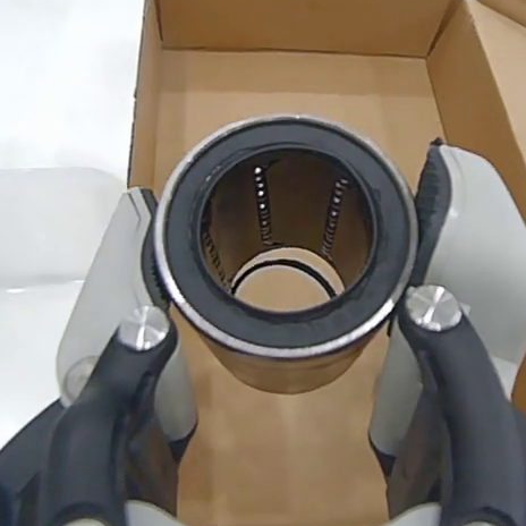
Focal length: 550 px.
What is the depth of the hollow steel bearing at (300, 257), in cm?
11.0
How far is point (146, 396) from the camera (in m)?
0.082
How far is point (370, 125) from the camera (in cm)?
38.6
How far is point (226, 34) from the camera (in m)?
0.393
